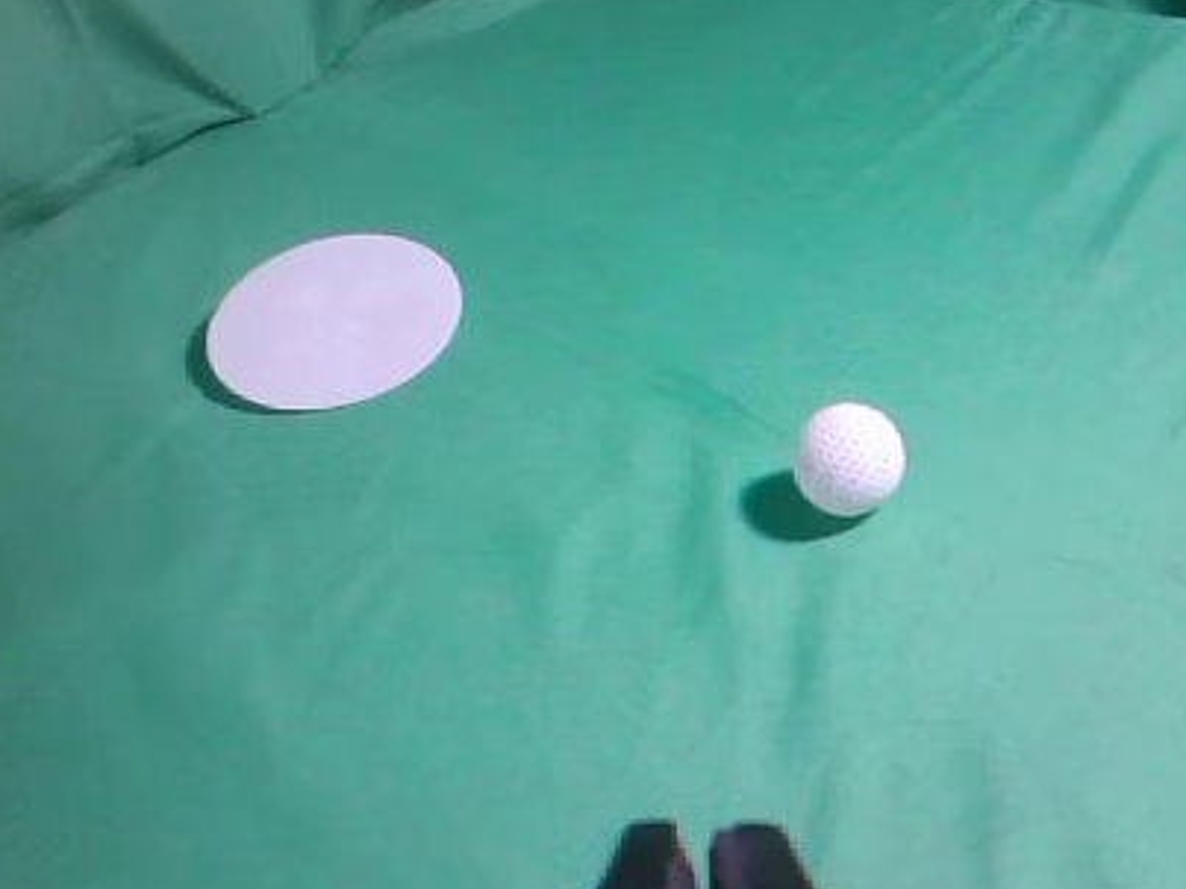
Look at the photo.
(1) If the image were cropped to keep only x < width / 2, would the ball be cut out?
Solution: yes
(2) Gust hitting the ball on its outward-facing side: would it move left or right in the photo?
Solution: left
